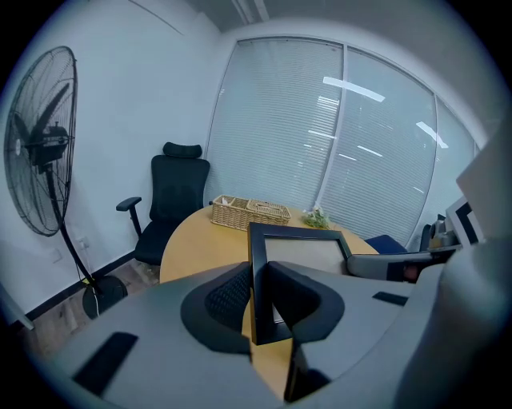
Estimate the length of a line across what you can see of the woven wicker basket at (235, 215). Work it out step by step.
Real size ~ 28.5 cm
Edges: (212, 209), (288, 220)
Size in the image = sqrt((288 - 212)**2 + (220 - 209)**2) = 77 px
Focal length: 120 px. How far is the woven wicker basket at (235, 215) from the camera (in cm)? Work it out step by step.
Distance from the camera = focal length * real size / size in the image = 120 * 28.5 / 77 = 44.4 cm
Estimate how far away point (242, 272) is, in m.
0.089
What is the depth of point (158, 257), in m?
0.518
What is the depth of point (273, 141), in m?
0.866
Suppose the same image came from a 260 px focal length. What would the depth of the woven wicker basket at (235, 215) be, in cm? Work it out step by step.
Distance from the camera = focal length * real size / size in the image = 260 * 28.5 / 77 = 96.2 cm
